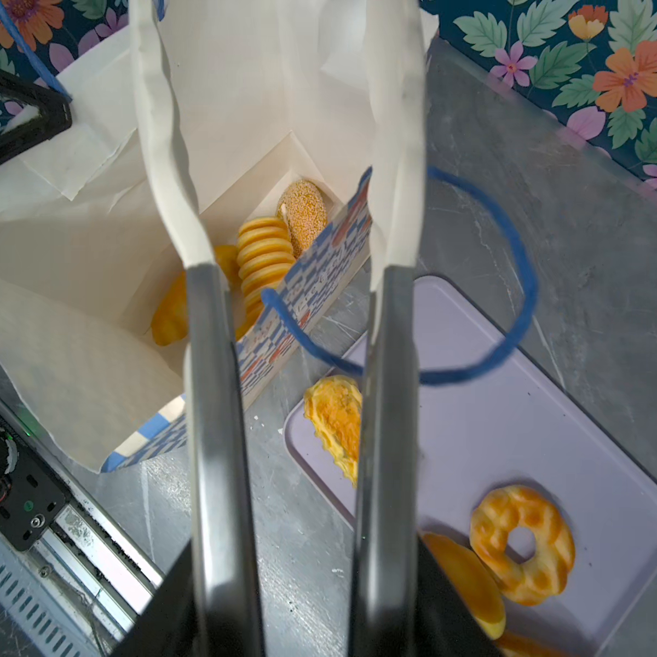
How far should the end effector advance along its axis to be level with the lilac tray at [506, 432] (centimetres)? 25.8
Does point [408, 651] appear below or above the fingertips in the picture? below
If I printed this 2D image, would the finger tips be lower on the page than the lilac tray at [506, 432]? yes
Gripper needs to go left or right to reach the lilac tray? right
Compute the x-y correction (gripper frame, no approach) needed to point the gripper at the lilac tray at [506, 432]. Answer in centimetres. right: 23.6, down: 21.3
